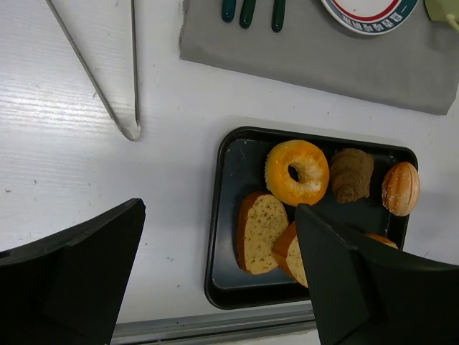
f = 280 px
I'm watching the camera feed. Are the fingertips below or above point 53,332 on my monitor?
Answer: above
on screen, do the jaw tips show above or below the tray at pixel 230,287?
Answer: above
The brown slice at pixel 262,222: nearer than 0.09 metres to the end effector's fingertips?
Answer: no
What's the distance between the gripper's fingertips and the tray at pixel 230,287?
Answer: about 28.1 centimetres
